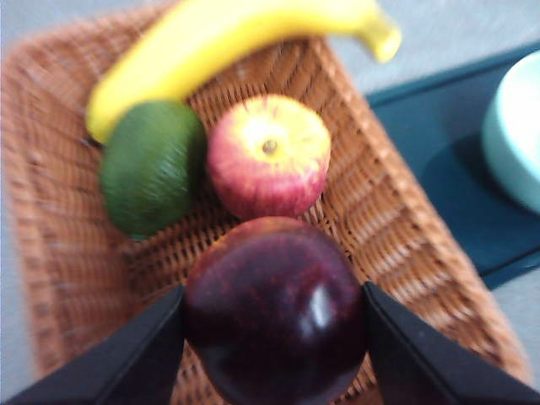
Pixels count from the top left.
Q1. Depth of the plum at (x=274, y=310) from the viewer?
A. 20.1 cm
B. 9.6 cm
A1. B. 9.6 cm

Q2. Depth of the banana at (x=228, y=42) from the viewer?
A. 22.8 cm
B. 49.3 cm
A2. A. 22.8 cm

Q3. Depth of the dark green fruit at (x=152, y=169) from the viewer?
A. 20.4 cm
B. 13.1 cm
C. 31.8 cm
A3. A. 20.4 cm

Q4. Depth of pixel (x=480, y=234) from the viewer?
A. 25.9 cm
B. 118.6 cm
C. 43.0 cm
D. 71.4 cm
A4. A. 25.9 cm

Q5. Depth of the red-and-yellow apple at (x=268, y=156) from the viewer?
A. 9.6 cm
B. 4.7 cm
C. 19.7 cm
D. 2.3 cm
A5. C. 19.7 cm

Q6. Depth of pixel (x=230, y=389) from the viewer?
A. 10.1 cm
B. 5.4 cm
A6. A. 10.1 cm

